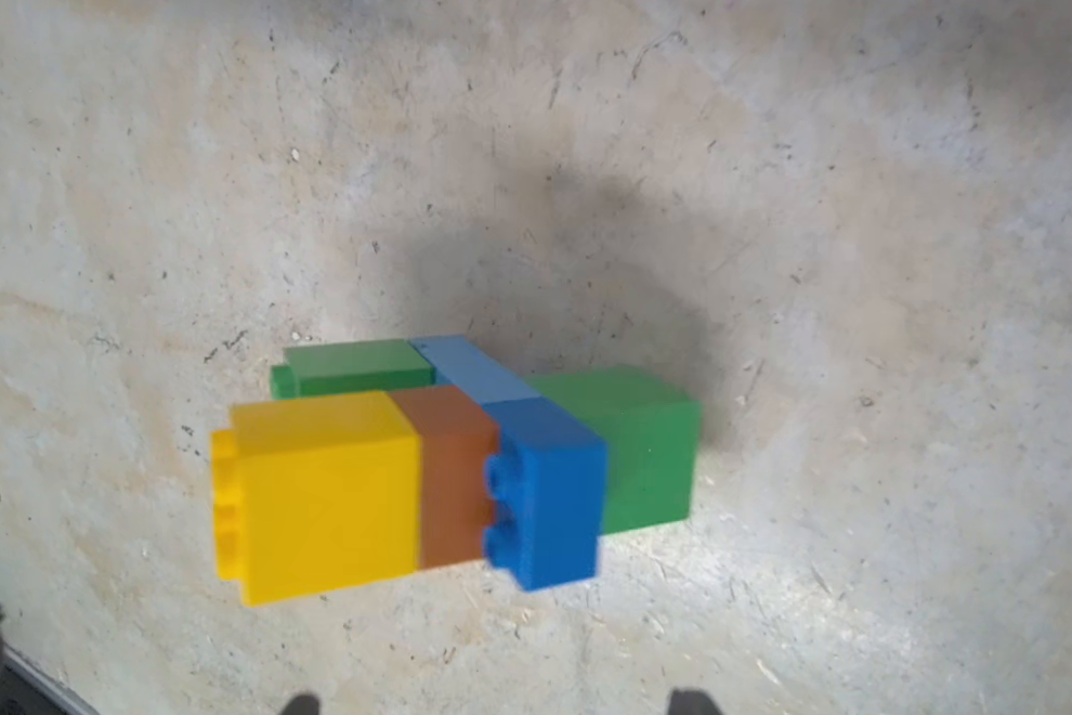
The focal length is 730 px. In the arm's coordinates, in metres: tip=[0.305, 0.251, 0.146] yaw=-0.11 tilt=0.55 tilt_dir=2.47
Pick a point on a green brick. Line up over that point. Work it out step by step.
Green brick: at (376, 367)
Going straight down, the gripper lands at: (698, 436)
Gap right in the image ≈ -0.078 m
Gap up in the image ≈ 0.015 m
Image right, in the arm's axes = (cos(yaw), sin(yaw)) = (cos(-0.11), sin(-0.11)) = (0.994, -0.110)
Image up, in the arm's axes = (-sin(yaw), cos(yaw)) = (0.110, 0.994)
Move = gap right · image right + gap up · image up = -0.078 · (0.994, -0.110) + 0.015 · (0.110, 0.994) = (-0.076, 0.023) m
Target = tip + move = (0.305, 0.251) + (-0.076, 0.023) = (0.229, 0.274) m
Length of the move = √((-0.076)² + 0.023²) = 0.079 m
Lined up before the move (within 0.02 m)? 0.079 ≥ 0.02, so no
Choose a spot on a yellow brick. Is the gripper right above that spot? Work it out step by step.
Yellow brick: at (317, 462)
Going straight down, the gripper lands at: (698, 436)
Gap right in the image ≈ -0.058 m
Gap up in the image ≈ 0.010 m (measured in the arm's xy plane; from this camera angle, the point appears below the landing spot)
Image right, in the arm's axes = (cos(yaw), sin(yaw)) = (cos(-0.11), sin(-0.11)) = (0.994, -0.110)
Image up, in the arm's axes = (-sin(yaw), cos(yaw)) = (0.110, 0.994)
Move = gap right · image right + gap up · image up = -0.058 · (0.994, -0.110) + 0.010 · (0.110, 0.994) = (-0.057, 0.016) m
Target = tip + move = (0.305, 0.251) + (-0.057, 0.016) = (0.248, 0.267) m
Length of the move = √((-0.057)² + 0.016²) = 0.059 m
Lined up (within 0.02 m)? 0.059 ≥ 0.02, so no
